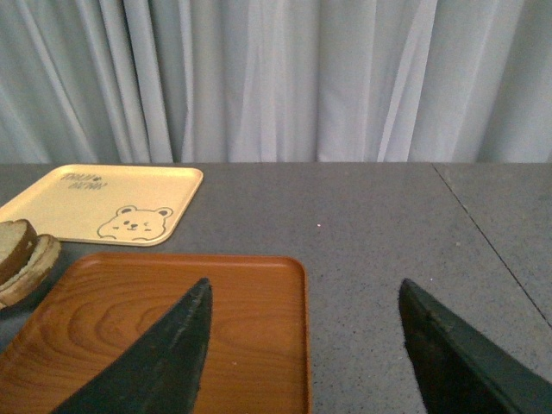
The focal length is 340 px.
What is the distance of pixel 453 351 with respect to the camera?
0.239 feet

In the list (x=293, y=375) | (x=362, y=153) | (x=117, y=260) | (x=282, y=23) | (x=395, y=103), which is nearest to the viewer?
(x=293, y=375)

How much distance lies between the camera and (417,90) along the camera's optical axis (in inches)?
23.21

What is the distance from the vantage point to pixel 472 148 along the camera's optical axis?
690 millimetres

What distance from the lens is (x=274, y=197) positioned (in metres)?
0.592

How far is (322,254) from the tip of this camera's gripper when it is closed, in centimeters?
37.2

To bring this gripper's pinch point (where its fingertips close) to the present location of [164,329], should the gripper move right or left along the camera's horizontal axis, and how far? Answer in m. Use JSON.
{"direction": "left", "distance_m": 0.032}

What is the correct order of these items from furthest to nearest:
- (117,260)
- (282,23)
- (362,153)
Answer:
(362,153) → (282,23) → (117,260)

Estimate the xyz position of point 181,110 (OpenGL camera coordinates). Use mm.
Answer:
(-182, 193, -659)

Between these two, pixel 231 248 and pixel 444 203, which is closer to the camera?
pixel 231 248

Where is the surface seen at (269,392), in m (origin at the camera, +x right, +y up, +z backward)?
(-0.006, -0.164, -0.308)

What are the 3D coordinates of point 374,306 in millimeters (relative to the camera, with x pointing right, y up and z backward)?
(112, -108, -389)

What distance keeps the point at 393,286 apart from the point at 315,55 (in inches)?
16.30

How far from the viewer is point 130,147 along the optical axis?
699 mm

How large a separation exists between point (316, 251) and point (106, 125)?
50.5 centimetres

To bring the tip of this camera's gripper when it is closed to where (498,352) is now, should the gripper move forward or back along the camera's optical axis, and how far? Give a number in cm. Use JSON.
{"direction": "back", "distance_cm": 3.3}

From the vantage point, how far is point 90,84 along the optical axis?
0.643m

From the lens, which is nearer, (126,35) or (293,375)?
(293,375)

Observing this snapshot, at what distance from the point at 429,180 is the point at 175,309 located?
639 mm

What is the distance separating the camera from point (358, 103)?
0.612 meters

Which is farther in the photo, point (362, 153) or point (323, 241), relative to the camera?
point (362, 153)

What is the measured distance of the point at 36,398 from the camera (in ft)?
1.004

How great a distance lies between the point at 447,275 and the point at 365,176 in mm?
270

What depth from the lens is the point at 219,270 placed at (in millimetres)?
443

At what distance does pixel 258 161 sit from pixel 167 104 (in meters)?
0.206

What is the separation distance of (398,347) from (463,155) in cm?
49.7

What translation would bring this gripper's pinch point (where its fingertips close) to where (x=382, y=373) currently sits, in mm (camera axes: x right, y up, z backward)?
(93, -131, -223)
